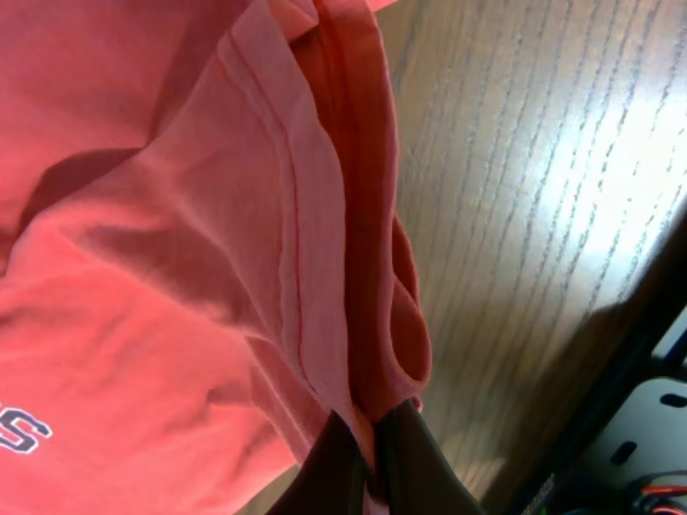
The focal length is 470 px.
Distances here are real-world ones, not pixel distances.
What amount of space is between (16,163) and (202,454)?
180mm

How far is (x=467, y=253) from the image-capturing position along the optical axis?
0.188 m

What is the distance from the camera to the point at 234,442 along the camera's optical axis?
0.269m

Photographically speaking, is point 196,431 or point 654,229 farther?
point 196,431

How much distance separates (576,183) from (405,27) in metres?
0.083

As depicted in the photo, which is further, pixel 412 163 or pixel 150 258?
pixel 150 258

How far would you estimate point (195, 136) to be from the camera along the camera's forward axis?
0.171 m

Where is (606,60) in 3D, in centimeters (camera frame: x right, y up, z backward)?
(8.5, 6.4, -14.4)

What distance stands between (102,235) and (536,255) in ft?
0.589

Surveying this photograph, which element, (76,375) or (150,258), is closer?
(150,258)

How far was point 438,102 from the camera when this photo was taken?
0.526 ft

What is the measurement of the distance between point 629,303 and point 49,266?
0.829ft

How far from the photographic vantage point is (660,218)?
6.55 inches

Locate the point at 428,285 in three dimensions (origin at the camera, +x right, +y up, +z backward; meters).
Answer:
(0.037, -0.012, -0.199)

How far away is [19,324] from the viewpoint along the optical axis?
23.2cm

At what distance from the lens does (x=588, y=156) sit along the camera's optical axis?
160 millimetres

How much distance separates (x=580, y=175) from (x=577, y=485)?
14.4 cm

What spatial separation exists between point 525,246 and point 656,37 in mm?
82

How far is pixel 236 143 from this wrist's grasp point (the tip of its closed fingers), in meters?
0.106

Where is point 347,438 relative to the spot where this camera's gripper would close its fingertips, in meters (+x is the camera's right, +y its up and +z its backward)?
(-0.005, 0.007, 0.023)

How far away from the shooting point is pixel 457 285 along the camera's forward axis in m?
0.196

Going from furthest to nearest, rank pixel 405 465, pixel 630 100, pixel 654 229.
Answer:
pixel 654 229 → pixel 630 100 → pixel 405 465

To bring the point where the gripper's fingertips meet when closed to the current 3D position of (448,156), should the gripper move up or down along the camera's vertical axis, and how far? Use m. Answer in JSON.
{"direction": "up", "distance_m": 0.072}

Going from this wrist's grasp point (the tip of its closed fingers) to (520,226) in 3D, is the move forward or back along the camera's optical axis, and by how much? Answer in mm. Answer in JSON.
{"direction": "forward", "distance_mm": 83}

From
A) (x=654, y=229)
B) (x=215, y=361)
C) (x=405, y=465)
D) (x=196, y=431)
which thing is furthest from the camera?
(x=196, y=431)

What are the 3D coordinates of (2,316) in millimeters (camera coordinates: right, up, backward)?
(-163, -28, -231)

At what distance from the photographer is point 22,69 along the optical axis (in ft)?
0.583
